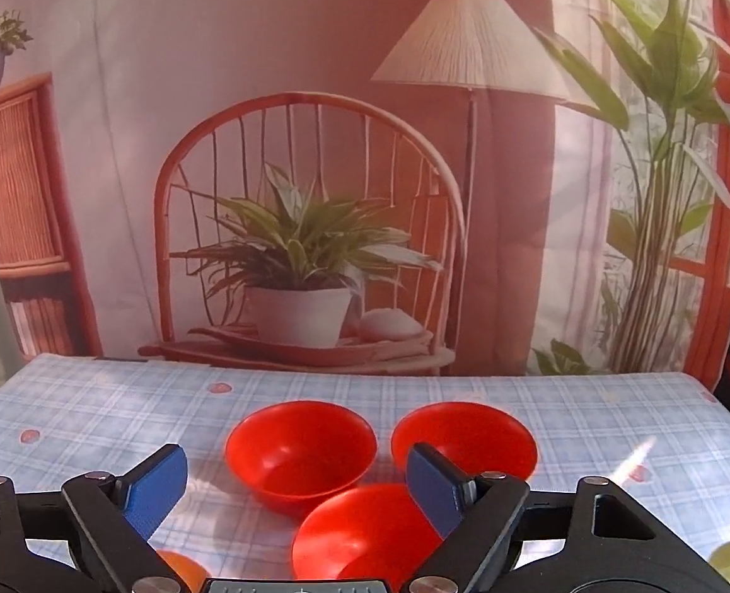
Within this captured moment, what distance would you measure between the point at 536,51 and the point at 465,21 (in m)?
0.09

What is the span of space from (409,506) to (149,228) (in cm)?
49.7

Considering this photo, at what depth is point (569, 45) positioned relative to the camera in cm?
48.7

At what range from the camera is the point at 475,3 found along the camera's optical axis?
0.47m

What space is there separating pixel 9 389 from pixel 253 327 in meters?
0.36

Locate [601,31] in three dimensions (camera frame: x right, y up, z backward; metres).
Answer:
(0.312, 0.339, -0.476)

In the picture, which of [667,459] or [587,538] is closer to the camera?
[587,538]

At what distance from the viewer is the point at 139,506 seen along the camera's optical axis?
86mm

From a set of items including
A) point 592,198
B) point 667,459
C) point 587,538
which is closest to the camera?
point 587,538

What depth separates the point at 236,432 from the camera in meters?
0.36

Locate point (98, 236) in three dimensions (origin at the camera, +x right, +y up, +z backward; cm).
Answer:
(-37.6, 9.3, -59.3)

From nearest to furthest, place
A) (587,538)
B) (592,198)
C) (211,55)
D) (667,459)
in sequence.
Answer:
(587,538)
(667,459)
(211,55)
(592,198)

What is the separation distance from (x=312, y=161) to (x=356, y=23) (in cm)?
18.1

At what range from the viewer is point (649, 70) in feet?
1.61

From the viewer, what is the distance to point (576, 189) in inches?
22.12

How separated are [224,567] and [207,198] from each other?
0.45 metres

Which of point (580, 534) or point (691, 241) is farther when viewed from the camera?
point (691, 241)

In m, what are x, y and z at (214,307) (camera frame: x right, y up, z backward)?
(-0.210, -0.014, -0.635)

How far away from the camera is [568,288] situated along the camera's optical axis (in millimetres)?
617

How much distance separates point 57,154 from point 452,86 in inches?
21.04

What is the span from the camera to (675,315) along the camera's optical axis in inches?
23.97

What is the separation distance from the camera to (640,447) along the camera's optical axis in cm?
40.1
